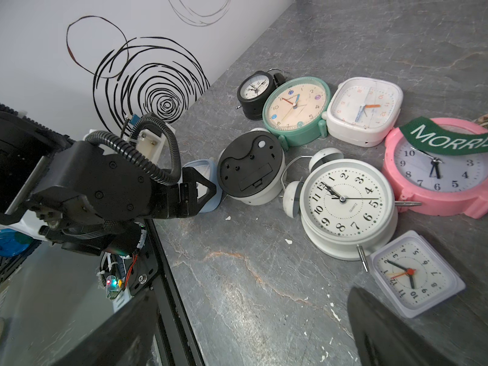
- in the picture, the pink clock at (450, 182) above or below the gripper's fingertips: above
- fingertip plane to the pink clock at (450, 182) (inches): 5.6
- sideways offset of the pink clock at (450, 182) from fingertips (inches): right 8.6
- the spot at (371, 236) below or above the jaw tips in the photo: above
